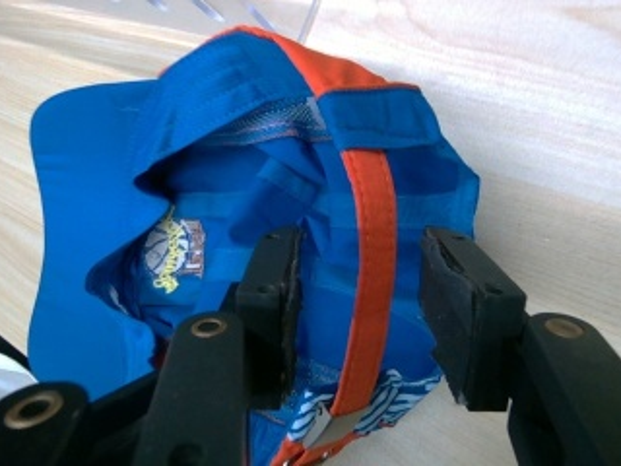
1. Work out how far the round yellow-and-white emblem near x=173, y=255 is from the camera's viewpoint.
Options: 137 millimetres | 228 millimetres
228 millimetres
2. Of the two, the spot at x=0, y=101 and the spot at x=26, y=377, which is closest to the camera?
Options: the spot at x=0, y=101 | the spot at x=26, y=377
the spot at x=0, y=101
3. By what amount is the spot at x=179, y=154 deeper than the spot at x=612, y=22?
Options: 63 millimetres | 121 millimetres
63 millimetres
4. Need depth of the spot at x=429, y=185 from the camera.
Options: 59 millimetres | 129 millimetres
129 millimetres
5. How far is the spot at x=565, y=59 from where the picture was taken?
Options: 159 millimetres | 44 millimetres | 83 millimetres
159 millimetres
